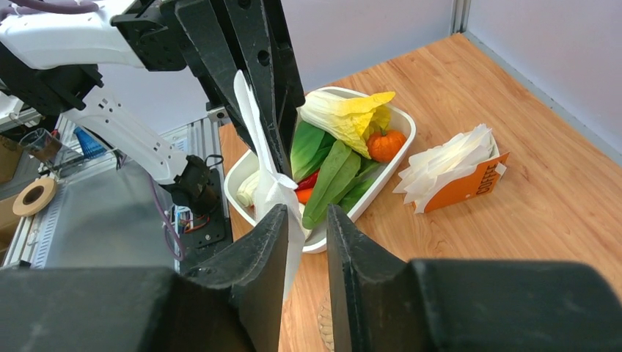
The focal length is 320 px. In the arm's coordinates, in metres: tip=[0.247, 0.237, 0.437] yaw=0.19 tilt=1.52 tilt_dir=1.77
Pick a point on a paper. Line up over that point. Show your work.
Paper: at (275, 192)
Spot straight below the gripper: (362, 348)
Offset right in the image ≈ -0.013 m
Offset up in the image ≈ 0.018 m
Image right, in the arm's axes = (cos(yaw), sin(yaw)) = (cos(0.19), sin(0.19)) = (0.982, 0.189)
Image up, in the arm's axes = (-sin(yaw), cos(yaw)) = (-0.189, 0.982)
Move = offset right * image right + offset up * image up = -0.013 * (0.982, 0.189) + 0.018 * (-0.189, 0.982) = (-0.016, 0.015) m
New position = tip + move = (0.247, 0.237) + (-0.016, 0.015) = (0.231, 0.252) m
Length of the move = sqrt((-0.016)^2 + 0.015^2) = 0.022 m
Lined up already (within 0.02 m)? 0.022 >= 0.02, so no
